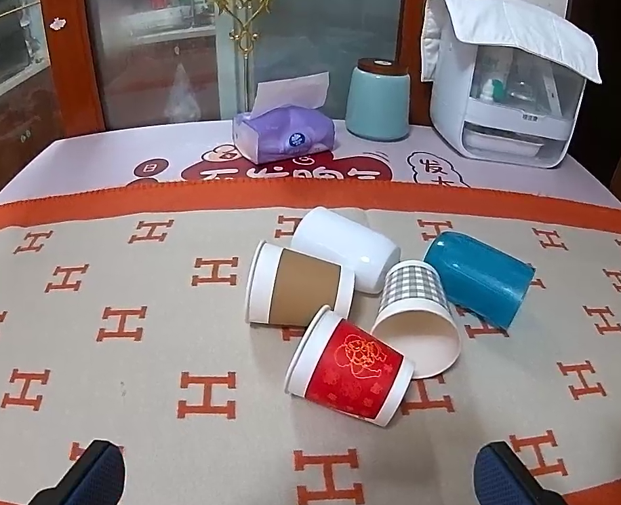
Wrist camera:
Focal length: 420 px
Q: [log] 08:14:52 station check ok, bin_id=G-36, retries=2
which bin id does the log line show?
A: the bin id in the log is G-36.
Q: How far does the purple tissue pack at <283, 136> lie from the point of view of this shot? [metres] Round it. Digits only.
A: 0.62
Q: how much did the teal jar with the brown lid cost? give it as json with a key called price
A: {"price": "can't tell from the photo"}
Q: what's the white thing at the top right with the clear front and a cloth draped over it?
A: a white storage box or appliance
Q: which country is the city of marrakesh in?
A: morocco
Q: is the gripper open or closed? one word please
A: open
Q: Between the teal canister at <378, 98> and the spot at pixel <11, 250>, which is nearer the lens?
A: spot at pixel <11, 250>
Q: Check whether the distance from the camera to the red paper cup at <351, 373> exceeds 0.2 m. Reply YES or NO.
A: YES
